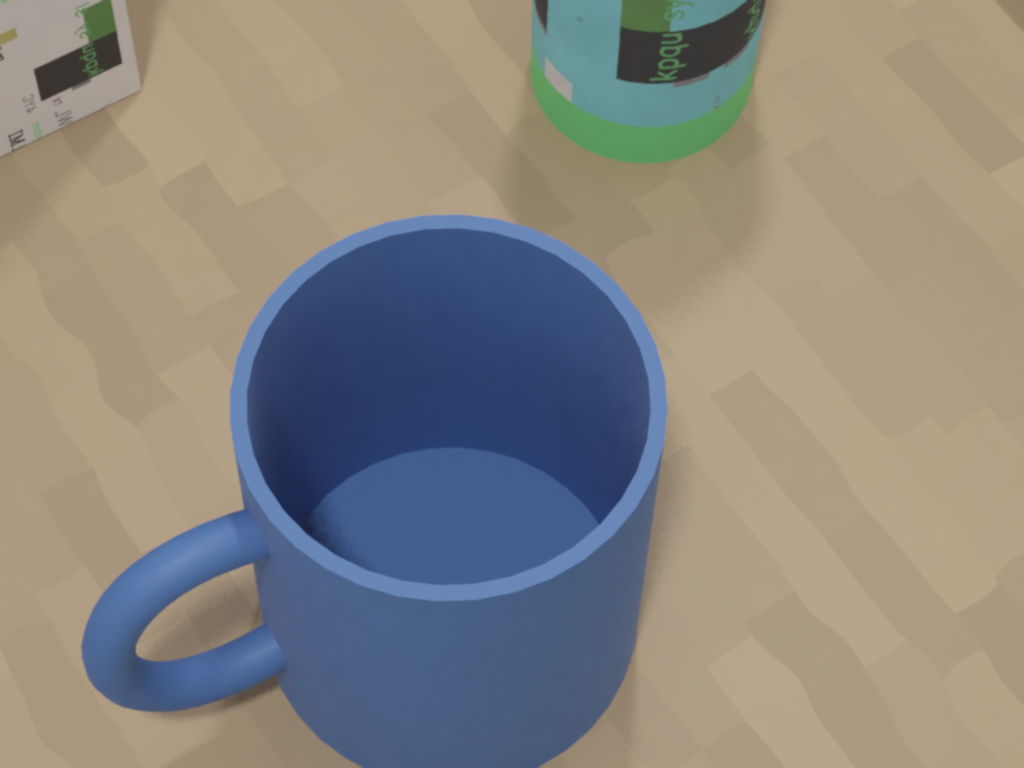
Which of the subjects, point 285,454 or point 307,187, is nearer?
point 285,454

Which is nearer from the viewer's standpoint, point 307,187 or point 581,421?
point 581,421

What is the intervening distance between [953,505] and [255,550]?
0.552 feet

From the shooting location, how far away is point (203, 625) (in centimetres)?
55.6

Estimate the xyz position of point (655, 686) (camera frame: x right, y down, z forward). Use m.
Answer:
(0.029, 0.062, 0.552)

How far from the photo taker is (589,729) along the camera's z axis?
0.546m

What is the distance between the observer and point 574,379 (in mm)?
526

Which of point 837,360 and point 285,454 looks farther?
point 837,360

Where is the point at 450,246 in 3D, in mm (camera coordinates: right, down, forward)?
(-11, -26, 500)

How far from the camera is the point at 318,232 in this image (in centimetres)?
60.2

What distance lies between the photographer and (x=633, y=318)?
48.6 centimetres

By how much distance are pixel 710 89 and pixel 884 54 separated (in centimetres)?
5.7

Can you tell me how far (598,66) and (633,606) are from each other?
0.129 meters

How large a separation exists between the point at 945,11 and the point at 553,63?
102mm

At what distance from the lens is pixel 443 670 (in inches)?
19.14

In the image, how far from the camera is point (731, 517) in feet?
1.871

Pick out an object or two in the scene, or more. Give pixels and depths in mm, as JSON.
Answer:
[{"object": "mug", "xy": [426, 472], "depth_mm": 570}]

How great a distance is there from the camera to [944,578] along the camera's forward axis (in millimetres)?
564
